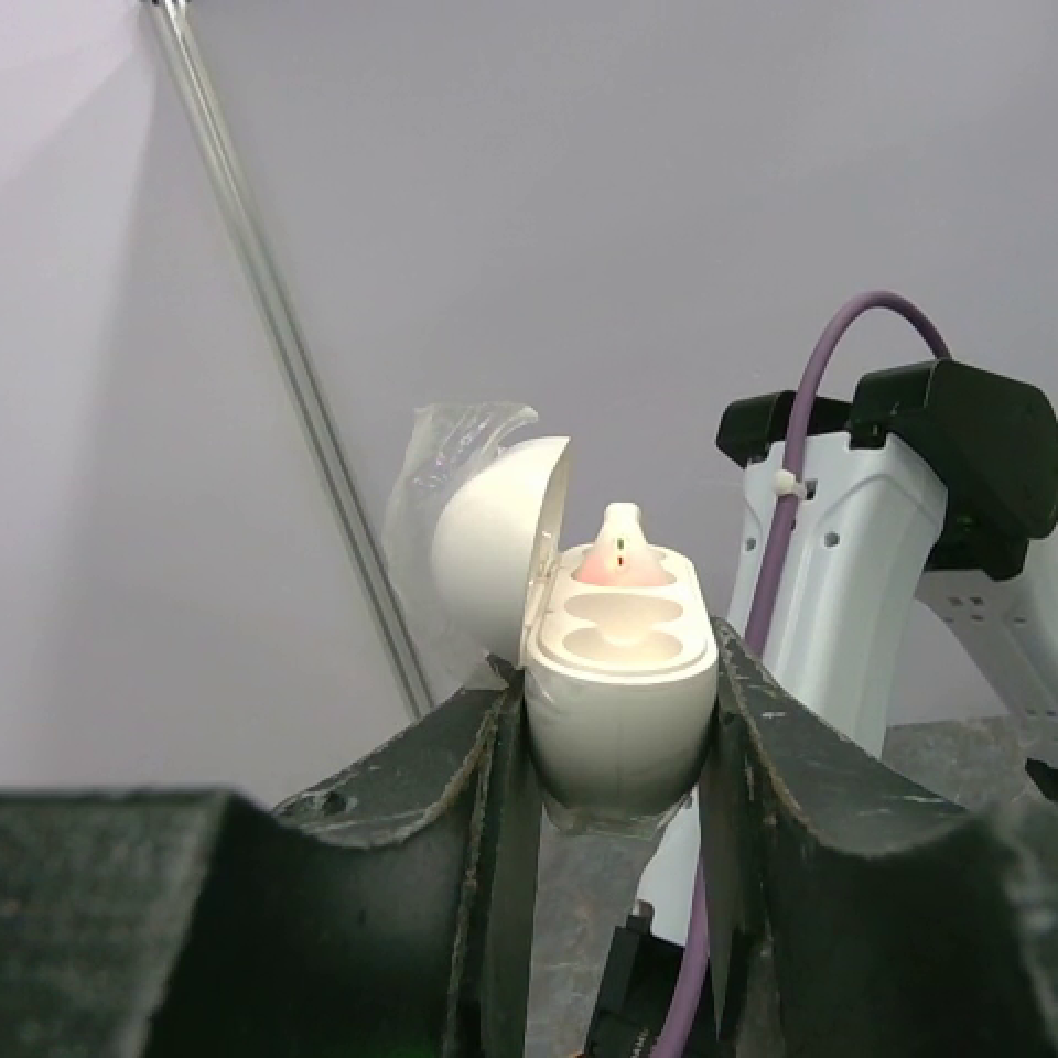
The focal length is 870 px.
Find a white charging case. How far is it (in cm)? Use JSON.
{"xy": [618, 662], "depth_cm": 10.8}
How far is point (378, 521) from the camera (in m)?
1.06
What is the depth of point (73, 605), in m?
0.74
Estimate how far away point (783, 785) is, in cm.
8.1
